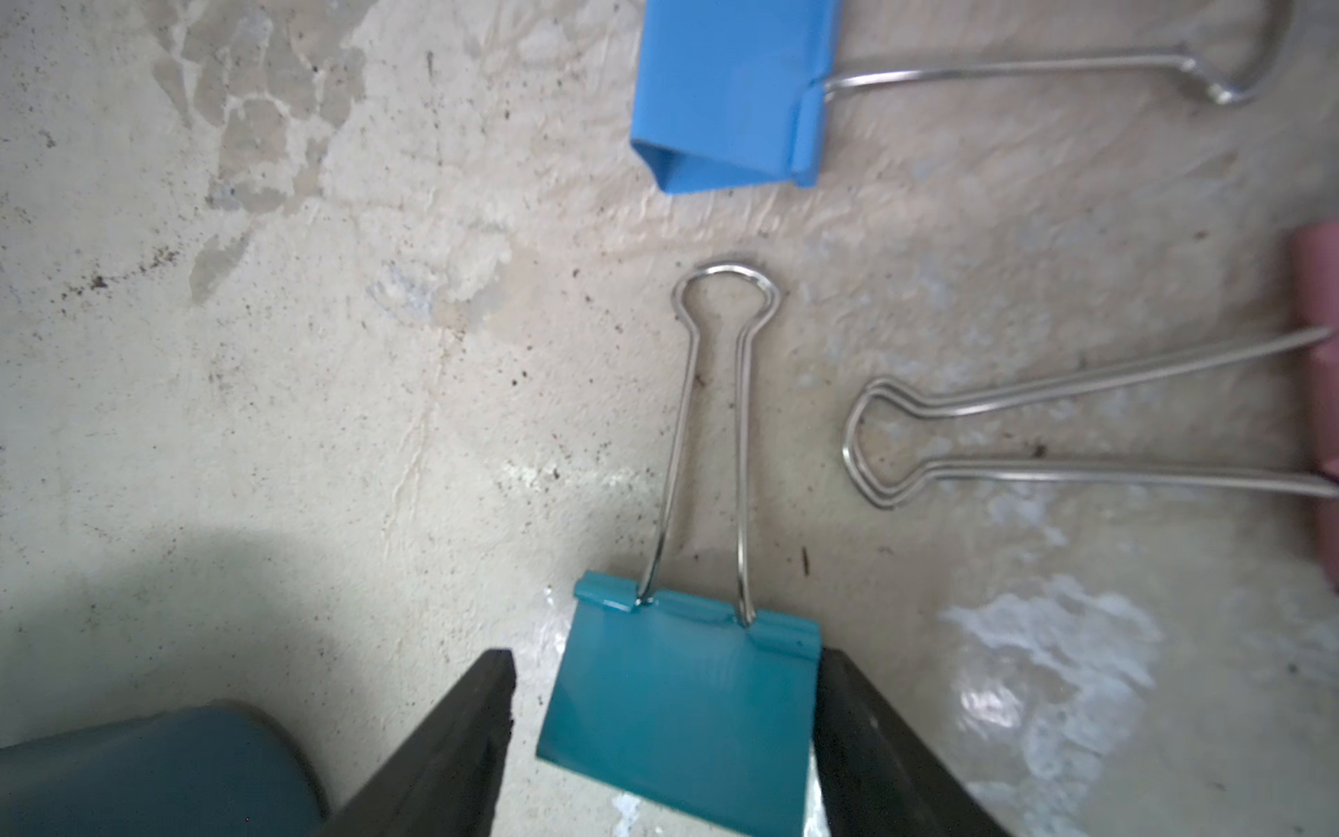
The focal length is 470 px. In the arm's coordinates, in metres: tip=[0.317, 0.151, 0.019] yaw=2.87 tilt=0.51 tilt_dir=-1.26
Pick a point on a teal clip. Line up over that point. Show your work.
Teal clip: at (681, 709)
Spot straight below the gripper: (665, 682)
Gap right in the picture ≈ 0.005 m
Gap up in the picture ≈ -0.001 m
Picture right, in the arm's axes = (cos(yaw), sin(yaw)) = (cos(2.87), sin(2.87)) = (-0.963, 0.268)
Picture up, in the arm's axes = (-sin(yaw), cos(yaw)) = (-0.268, -0.963)
Move = gap right × picture right + gap up × picture up = 0.005 × (-0.963, 0.268) + (-0.001) × (-0.268, -0.963) = (-0.005, 0.002) m
Target = tip + move = (0.317, 0.151) + (-0.005, 0.002) = (0.312, 0.153) m
Distance to move = √((-0.005)² + 0.002²) = 0.005 m
Lined up before the move (within 0.02 m)? 0.005 < 0.02, so yes
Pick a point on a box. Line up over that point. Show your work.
Box: at (145, 768)
Spot straight below the gripper: (665, 682)
Gap right in the picture ≈ -0.140 m
Gap up in the picture ≈ -0.040 m
Picture right, in the arm's axes = (cos(yaw), sin(yaw)) = (cos(2.87), sin(2.87)) = (-0.963, 0.268)
Picture up, in the arm's axes = (-sin(yaw), cos(yaw)) = (-0.268, -0.963)
Move = gap right × picture right + gap up × picture up = -0.140 × (-0.963, 0.268) + (-0.040) × (-0.268, -0.963) = (0.146, 0.001) m
Target = tip + move = (0.317, 0.151) + (0.146, 0.001) = (0.463, 0.152) m
Distance to move = √(0.146² + 0.001²) = 0.146 m
Lined up before the move (within 0.02 m)? 0.146 ≥ 0.02, so no
